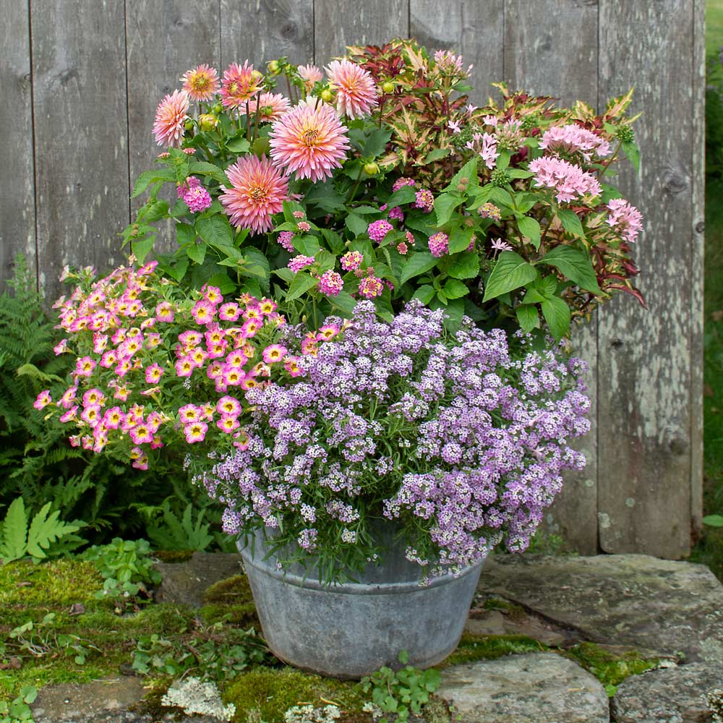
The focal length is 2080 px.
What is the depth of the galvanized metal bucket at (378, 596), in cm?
280.5
